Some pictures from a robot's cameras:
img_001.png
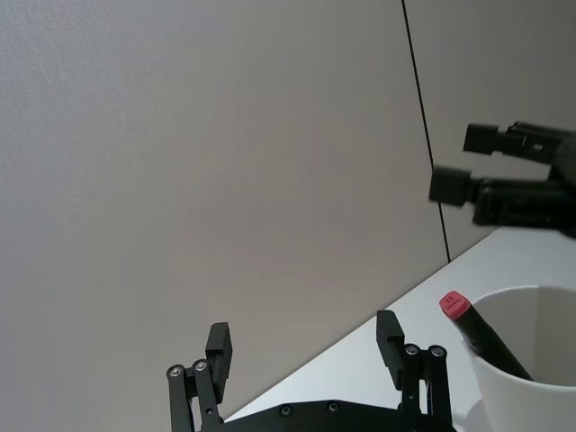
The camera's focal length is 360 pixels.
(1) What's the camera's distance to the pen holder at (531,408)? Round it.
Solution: 18 centimeters
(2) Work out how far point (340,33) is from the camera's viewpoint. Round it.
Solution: 37 centimeters
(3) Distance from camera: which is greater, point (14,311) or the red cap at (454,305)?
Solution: Point (14,311)
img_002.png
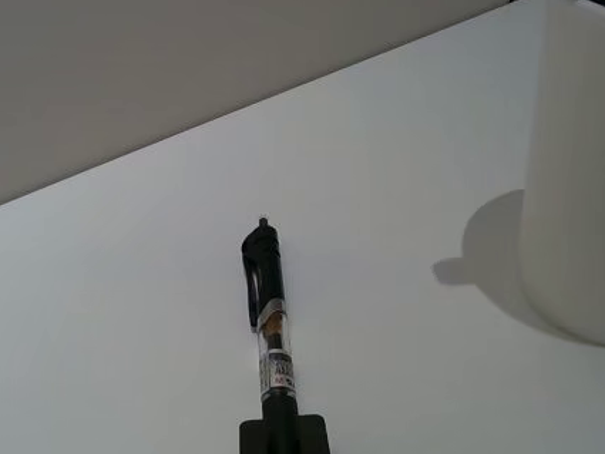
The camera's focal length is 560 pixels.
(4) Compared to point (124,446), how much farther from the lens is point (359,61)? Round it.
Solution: 21 centimeters
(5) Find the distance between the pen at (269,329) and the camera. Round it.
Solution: 20 centimeters
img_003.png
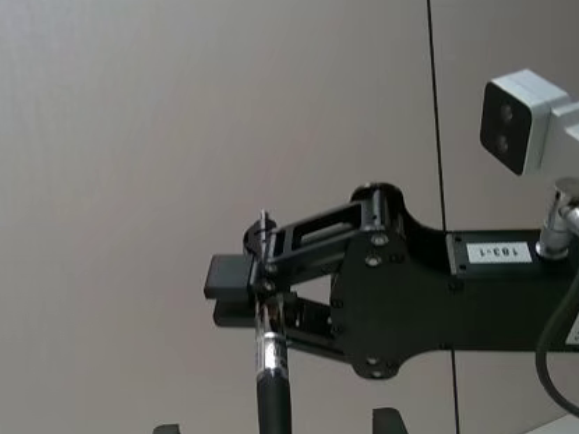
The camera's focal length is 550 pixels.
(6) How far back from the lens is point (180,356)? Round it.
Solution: 43 centimeters
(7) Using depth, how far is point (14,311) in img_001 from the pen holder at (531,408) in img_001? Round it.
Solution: 35 centimeters
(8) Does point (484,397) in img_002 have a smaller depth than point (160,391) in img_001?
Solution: Yep
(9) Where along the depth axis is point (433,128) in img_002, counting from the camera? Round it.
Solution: 32 centimeters
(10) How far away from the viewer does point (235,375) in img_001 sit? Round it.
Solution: 36 centimeters
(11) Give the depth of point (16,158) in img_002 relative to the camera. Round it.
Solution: 29 centimeters
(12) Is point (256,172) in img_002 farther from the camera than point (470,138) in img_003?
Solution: Nope
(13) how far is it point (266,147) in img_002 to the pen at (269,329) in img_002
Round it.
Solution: 14 centimeters
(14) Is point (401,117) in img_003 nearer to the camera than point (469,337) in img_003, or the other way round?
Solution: Point (469,337) in img_003
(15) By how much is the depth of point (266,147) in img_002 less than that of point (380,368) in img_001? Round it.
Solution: 5 centimeters
